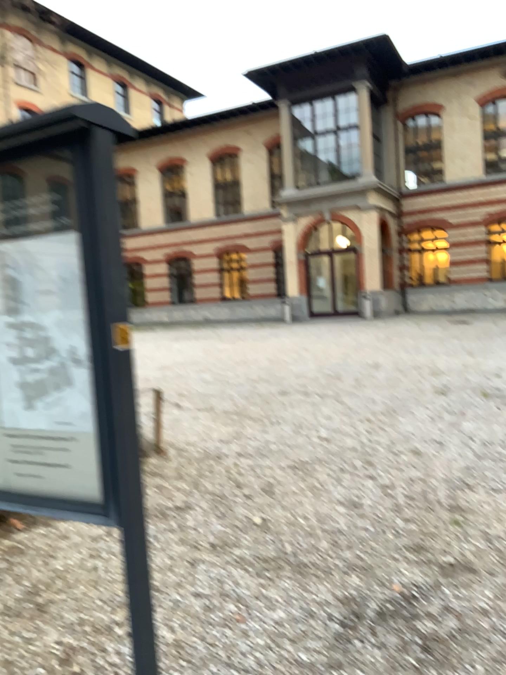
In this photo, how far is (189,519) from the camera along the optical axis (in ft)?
11.8

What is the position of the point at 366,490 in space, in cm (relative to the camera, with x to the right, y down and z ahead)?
(81, 113, 399)

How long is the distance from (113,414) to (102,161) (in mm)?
711

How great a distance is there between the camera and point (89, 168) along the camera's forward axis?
5.12 feet

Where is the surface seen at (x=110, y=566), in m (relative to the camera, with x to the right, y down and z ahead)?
(-0.76, 1.28, 3.06)

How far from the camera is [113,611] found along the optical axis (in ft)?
8.61

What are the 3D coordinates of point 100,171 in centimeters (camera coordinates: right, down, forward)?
(-42, -44, 158)

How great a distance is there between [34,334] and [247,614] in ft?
5.44

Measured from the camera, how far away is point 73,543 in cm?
337

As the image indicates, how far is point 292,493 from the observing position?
3984mm

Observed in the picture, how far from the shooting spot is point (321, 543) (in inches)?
127

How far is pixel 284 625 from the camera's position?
8.13ft

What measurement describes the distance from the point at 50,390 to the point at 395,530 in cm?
242

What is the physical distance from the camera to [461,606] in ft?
8.46

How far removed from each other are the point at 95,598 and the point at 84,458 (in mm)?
1436

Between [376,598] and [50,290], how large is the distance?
208 cm

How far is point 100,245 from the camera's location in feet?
5.14

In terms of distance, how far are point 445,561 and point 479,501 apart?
899mm
